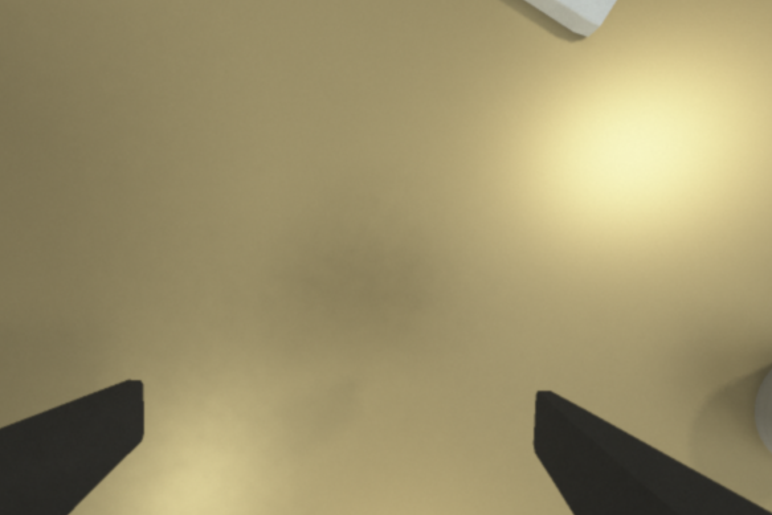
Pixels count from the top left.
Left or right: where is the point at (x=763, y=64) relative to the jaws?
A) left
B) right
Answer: B
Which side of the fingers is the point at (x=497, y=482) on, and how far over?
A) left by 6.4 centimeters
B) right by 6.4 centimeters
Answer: B
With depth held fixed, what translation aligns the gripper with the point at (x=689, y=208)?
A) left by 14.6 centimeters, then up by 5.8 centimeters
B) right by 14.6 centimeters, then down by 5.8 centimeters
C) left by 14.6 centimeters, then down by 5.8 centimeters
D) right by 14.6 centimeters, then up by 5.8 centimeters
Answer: D
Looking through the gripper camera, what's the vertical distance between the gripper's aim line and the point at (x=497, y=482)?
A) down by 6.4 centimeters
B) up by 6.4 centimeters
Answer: A
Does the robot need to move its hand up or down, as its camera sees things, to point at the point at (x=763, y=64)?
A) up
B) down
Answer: A
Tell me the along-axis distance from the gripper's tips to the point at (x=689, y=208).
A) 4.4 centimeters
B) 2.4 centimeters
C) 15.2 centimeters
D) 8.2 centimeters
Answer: D
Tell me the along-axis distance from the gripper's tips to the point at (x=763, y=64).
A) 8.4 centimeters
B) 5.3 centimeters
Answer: A
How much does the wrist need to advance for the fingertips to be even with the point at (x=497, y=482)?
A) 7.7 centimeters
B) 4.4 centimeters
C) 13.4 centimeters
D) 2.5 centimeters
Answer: A
